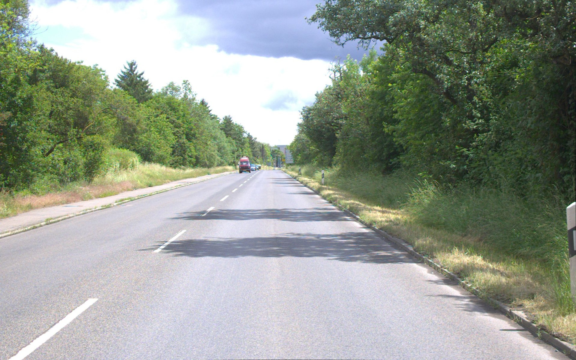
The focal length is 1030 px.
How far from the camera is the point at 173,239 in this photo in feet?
68.4

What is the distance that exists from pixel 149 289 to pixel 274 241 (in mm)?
7737

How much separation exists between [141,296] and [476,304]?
12.3 feet

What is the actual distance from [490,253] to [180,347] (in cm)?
967

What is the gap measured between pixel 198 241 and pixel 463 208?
7.71 meters

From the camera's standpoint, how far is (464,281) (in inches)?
513

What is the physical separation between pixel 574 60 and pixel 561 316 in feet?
28.5

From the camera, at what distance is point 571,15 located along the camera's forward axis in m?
16.8

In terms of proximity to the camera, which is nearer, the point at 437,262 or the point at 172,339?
the point at 172,339

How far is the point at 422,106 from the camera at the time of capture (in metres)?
40.3

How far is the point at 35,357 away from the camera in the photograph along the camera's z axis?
801 centimetres

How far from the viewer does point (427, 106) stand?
134 feet

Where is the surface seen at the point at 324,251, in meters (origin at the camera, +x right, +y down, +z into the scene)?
(0.66, 1.30, 17.79)

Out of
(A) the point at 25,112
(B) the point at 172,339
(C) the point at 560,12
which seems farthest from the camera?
(A) the point at 25,112

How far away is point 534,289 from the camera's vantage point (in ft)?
36.9

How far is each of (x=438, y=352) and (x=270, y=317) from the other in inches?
85.2

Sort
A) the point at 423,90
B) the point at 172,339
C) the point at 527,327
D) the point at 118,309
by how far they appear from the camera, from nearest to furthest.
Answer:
the point at 172,339 < the point at 527,327 < the point at 118,309 < the point at 423,90

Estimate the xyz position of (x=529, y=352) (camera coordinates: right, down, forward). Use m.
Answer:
(1.97, 1.42, 8.33)

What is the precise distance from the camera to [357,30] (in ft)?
98.4

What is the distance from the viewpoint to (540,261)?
53.5 ft

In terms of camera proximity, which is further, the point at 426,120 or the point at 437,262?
the point at 426,120

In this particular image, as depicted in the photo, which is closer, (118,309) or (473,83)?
(118,309)

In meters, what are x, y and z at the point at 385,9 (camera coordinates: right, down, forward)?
(2.84, -4.73, 29.26)
